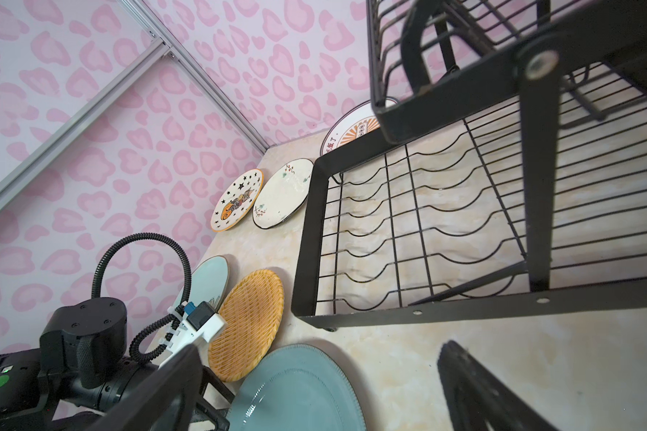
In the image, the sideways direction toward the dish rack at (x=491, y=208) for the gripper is right.
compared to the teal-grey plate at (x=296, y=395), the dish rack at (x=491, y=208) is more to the right in this shot.
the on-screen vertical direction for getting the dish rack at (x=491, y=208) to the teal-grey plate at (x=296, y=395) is down
